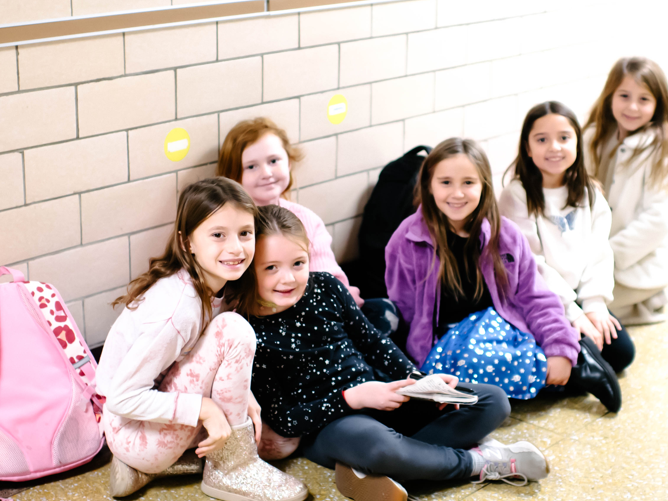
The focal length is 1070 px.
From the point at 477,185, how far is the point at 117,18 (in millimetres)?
1111

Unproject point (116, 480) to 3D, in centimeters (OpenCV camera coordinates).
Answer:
(-53, 56, 267)

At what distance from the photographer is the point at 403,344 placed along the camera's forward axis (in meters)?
3.26

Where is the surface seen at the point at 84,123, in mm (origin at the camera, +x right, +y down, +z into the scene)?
(-689, -353, 2983)

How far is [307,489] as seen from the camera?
2716 millimetres

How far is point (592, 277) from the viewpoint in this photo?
3.45 m

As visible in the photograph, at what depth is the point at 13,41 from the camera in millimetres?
2766

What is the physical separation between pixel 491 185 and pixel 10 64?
134cm

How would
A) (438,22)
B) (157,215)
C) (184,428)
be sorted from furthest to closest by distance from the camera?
(438,22) > (157,215) > (184,428)

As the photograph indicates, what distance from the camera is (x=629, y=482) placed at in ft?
9.02

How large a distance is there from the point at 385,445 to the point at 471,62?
2.00 metres

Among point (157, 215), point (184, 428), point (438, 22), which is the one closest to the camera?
point (184, 428)

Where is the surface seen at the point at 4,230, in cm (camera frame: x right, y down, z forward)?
(-88, -6, 288)

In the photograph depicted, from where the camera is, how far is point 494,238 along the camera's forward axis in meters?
3.09

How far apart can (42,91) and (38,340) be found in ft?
2.16

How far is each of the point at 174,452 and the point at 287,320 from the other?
17.2 inches

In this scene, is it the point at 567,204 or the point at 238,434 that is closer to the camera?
the point at 238,434

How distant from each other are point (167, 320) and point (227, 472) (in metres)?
0.42

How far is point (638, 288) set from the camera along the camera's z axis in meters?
3.74

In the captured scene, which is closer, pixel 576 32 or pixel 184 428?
pixel 184 428

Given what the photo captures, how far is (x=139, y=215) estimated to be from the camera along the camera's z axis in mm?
3187

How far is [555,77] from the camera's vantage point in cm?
456

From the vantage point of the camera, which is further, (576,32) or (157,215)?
(576,32)
